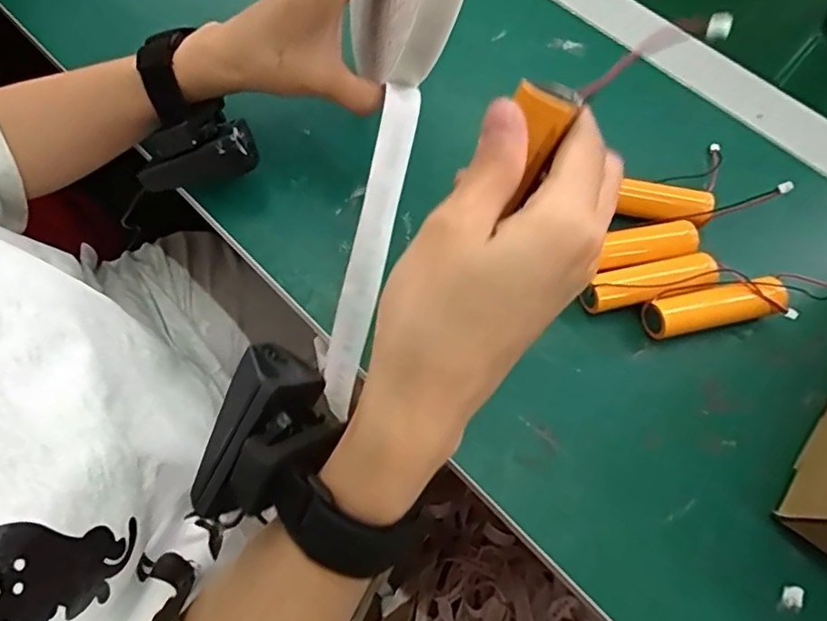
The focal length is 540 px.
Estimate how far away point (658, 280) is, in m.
0.305
